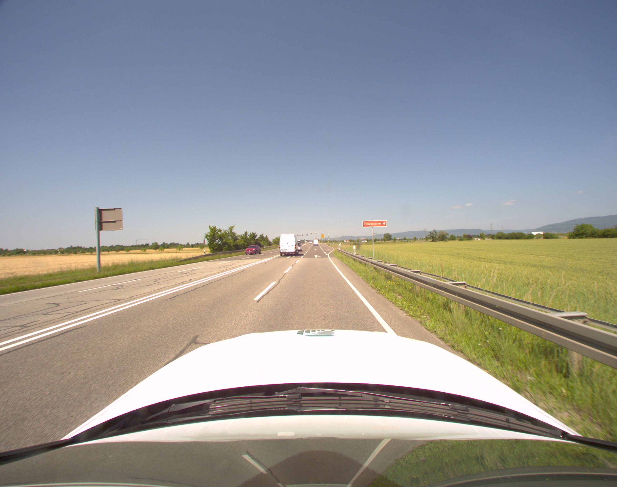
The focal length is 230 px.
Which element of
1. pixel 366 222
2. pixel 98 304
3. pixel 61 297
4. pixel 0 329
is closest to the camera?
pixel 0 329

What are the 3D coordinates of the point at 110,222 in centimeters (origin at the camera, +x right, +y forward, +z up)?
(-1660, 1890, 159)

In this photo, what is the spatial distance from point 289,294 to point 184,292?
3.48m

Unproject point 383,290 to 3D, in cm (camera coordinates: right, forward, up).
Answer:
(210, 686, -141)

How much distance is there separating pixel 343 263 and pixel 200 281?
1062cm

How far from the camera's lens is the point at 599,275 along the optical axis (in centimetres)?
1242

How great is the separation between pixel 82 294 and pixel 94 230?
1483 cm

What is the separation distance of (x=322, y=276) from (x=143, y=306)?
6687mm

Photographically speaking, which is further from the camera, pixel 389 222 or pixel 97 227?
pixel 97 227

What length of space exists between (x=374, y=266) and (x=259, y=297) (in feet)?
17.9

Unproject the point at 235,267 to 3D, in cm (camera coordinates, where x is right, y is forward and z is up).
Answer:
(-518, 1549, -168)

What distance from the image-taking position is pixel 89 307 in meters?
5.88

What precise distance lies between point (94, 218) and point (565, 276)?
104 ft

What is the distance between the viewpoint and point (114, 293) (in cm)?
772

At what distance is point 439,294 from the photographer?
466 centimetres

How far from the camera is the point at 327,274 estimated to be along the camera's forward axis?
1154cm

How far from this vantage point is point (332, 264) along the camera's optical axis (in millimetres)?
16877

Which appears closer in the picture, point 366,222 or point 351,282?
point 351,282

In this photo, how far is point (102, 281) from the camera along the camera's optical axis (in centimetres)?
1197

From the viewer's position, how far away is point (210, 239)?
41.7 metres

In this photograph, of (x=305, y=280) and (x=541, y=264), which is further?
(x=541, y=264)

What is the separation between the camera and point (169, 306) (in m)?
5.77

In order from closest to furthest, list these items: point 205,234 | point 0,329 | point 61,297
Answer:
point 0,329
point 61,297
point 205,234
